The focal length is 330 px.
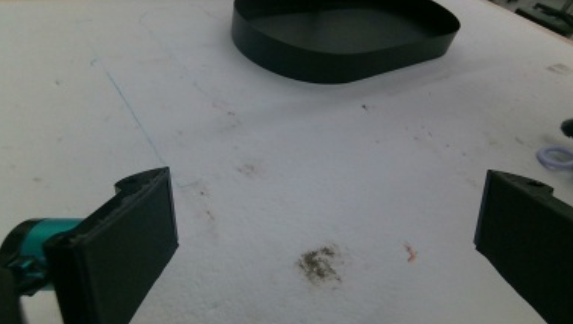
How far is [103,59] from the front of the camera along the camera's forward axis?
0.273 m

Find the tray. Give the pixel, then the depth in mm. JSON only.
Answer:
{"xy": [343, 31], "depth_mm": 400}

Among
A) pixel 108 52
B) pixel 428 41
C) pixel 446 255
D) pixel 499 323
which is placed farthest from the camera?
pixel 428 41

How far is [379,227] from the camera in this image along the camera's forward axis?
19.9cm

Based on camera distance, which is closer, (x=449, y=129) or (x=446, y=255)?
(x=446, y=255)

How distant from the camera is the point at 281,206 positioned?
0.646 feet

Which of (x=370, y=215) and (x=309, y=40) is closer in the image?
(x=370, y=215)

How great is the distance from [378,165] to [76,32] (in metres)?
0.286

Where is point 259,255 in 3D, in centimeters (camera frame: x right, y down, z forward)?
(-1.4, 4.9, 17.1)

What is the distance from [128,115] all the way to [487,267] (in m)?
0.251

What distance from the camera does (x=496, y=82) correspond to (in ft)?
1.334

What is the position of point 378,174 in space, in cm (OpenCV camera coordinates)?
(6.6, 0.9, 23.4)

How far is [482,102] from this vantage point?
14.08 inches

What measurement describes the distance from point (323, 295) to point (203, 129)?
0.139 meters

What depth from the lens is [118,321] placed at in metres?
0.067

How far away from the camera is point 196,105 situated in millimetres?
253

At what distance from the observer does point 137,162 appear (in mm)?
201

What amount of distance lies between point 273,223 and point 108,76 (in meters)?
0.181
